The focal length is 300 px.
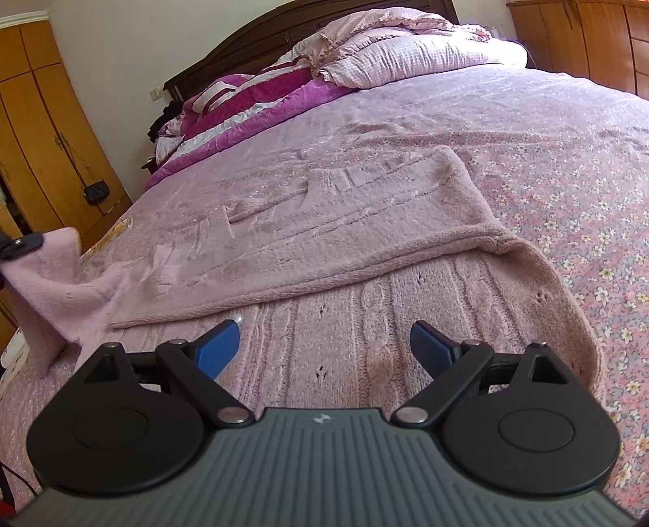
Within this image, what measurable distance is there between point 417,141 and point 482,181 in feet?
0.528

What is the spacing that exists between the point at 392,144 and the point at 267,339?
343 mm

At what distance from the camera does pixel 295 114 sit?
107.4 centimetres

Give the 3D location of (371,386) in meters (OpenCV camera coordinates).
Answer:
(0.027, 0.072, 0.154)

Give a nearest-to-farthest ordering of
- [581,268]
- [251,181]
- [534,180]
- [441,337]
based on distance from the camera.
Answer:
1. [441,337]
2. [581,268]
3. [534,180]
4. [251,181]

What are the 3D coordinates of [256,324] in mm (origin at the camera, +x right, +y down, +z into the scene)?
(-50, 52, 221)

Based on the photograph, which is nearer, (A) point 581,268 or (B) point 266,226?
(A) point 581,268

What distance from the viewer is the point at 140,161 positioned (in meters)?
2.149

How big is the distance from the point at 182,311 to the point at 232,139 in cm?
104.6

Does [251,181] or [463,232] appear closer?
[463,232]

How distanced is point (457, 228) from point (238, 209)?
30.0 cm

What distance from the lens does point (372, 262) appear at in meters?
0.217

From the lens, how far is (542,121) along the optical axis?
345mm

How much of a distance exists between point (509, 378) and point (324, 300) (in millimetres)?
152

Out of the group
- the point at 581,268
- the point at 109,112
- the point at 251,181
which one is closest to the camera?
the point at 581,268

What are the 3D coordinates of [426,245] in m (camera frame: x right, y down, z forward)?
(0.073, -0.007, 0.207)

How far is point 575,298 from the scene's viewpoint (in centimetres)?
13.4

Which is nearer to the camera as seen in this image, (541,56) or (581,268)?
(581,268)

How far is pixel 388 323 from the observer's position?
183 mm

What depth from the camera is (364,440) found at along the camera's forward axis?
49mm

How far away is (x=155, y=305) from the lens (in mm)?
290

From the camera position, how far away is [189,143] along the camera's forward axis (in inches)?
58.77

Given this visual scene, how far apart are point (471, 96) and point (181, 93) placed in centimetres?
201.7
